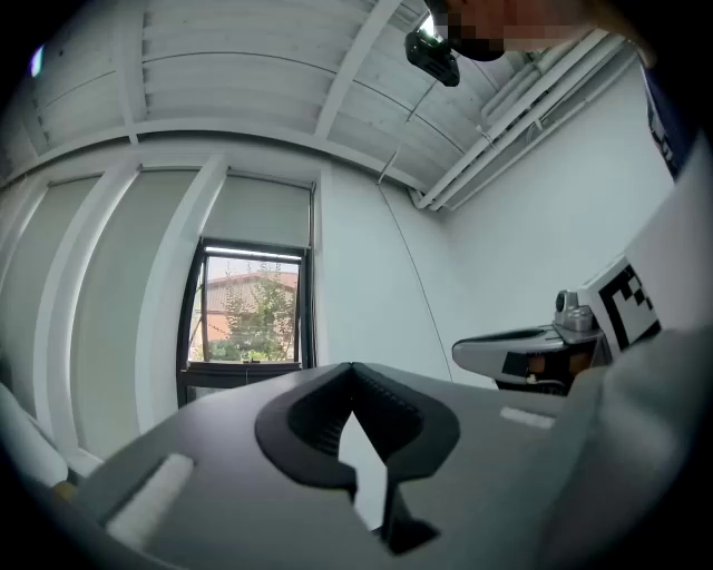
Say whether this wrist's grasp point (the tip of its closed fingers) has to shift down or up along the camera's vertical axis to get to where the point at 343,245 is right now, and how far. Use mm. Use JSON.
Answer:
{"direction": "up", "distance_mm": 287}

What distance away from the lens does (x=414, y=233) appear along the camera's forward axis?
4.859ft

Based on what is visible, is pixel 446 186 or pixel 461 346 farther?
pixel 446 186

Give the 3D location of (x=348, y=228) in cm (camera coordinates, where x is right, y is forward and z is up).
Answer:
(-3.7, 109.6, 36.7)

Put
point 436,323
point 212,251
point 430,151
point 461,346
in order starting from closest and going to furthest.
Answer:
point 461,346
point 212,251
point 436,323
point 430,151

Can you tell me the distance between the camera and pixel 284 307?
1.072 metres

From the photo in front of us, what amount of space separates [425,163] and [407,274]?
1338 mm

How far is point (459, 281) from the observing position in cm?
155.9

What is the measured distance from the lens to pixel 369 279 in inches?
39.63

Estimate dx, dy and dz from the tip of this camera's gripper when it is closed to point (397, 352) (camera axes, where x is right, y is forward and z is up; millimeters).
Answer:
(239, 789, -339)

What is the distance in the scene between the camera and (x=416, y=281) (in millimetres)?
1213

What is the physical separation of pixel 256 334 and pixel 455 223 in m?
2.253

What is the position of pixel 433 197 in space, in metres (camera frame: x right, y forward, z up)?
(0.874, 1.616, 0.937)

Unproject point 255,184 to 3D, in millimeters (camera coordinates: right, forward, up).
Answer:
(-783, 1121, 796)

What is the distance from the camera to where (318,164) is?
1218mm

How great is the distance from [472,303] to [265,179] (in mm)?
2239

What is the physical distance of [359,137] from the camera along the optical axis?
122.4 cm

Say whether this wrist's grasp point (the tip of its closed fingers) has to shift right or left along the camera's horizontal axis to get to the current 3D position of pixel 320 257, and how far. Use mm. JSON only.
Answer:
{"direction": "left", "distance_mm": 207}

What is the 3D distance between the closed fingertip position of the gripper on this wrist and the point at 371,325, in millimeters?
803

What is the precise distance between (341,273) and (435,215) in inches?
65.68

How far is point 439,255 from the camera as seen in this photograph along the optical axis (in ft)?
5.066

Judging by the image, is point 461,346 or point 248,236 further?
point 248,236

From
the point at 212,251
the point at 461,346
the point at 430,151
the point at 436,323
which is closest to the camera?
the point at 461,346

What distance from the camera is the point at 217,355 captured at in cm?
77.9

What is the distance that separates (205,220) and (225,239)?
0.215 metres

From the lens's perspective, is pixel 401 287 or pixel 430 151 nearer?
pixel 401 287

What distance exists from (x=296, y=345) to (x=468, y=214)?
215.2 centimetres
